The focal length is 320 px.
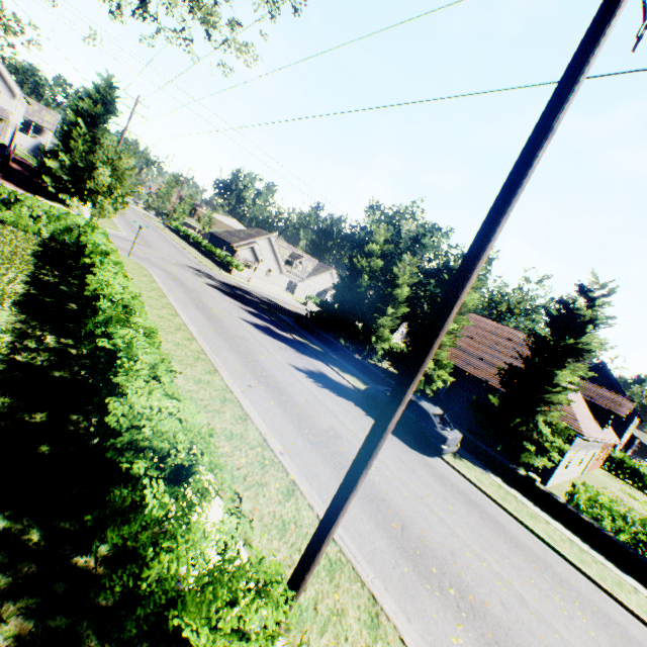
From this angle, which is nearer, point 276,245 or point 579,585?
point 579,585

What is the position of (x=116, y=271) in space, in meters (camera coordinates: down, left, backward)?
(-1.78, 7.08, -11.09)

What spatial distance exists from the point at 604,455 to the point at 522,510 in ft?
96.8

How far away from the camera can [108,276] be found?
9.82m

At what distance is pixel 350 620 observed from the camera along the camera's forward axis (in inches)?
194

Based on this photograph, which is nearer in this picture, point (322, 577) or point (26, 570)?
point (26, 570)

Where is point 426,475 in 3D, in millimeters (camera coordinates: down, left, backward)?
(5423, -3658, -11531)

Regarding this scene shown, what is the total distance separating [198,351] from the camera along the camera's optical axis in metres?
12.1

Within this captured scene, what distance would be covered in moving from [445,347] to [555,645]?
48.8ft

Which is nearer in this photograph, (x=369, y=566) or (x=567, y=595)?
(x=369, y=566)

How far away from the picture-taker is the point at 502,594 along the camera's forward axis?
24.1 ft

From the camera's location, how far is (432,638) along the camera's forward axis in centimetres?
545

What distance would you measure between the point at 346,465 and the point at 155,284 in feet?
49.3

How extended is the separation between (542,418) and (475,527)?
31.2 feet

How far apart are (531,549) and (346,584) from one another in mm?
8029

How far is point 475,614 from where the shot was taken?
6.41 meters

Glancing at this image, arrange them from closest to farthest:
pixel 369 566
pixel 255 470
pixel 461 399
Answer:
pixel 369 566
pixel 255 470
pixel 461 399

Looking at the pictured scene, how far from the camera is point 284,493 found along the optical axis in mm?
6922

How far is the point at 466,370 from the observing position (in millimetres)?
21391

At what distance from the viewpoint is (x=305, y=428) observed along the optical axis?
10.6 meters

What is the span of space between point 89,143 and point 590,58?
37.4 metres

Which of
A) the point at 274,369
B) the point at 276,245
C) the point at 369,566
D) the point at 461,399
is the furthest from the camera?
the point at 276,245

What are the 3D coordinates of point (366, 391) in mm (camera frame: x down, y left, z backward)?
(3441, -2167, -16312)
